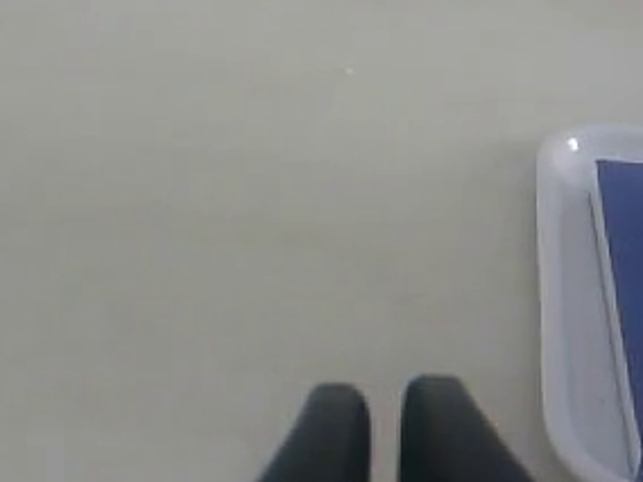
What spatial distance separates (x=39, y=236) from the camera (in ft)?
1.392

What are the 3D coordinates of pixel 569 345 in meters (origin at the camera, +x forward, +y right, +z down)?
(0.377, 0.085, 0.036)

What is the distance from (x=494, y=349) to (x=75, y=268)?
15.4cm

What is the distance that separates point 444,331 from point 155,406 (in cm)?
10.1

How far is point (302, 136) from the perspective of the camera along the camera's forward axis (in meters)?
0.480

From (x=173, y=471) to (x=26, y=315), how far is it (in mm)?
89

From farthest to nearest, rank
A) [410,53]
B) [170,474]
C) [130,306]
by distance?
1. [410,53]
2. [130,306]
3. [170,474]

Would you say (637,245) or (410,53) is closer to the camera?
(637,245)

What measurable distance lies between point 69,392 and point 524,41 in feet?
0.986

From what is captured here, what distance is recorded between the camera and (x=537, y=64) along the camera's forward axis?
53.2 centimetres

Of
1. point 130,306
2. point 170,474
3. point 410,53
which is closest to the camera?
point 170,474

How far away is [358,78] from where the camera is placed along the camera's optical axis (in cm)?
52.0

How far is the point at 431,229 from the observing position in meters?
0.430

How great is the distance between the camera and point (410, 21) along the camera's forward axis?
0.566 m

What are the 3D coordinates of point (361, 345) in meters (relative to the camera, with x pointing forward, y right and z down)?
(0.380, 0.014, 0.035)

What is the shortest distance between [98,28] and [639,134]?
0.266 metres

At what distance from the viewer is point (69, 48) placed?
0.536 metres

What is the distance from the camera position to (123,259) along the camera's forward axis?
41.4cm

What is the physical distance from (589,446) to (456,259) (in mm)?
100

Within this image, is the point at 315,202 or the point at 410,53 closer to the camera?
the point at 315,202

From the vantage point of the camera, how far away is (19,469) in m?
0.338

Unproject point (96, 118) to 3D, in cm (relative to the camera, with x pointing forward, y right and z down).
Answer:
(48.9, -9.7, -5.3)

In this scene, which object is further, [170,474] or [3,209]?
[3,209]
